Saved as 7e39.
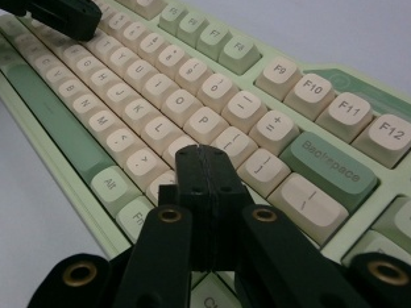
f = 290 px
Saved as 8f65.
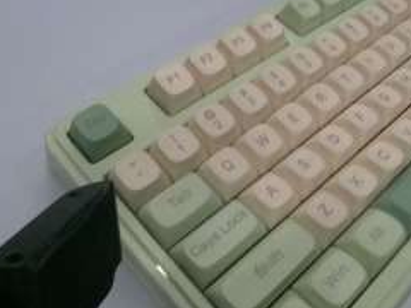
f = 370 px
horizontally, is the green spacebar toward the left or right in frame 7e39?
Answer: Left.
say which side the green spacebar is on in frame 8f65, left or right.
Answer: Right.
